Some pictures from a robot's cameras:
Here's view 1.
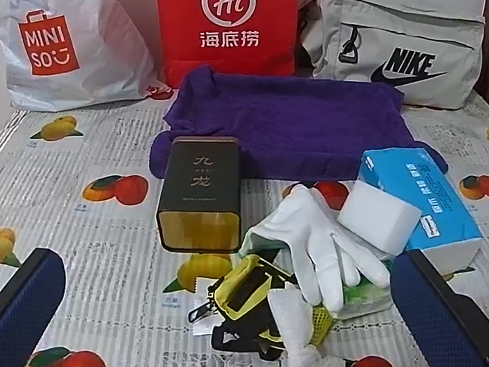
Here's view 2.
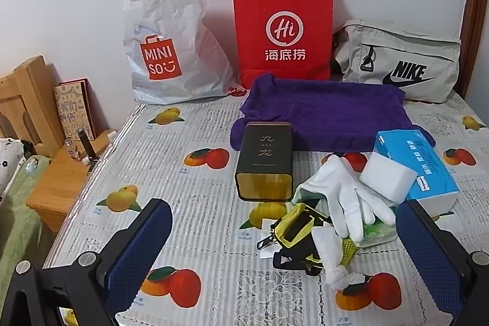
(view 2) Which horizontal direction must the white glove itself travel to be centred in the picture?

left

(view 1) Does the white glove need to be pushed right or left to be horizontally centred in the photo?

left

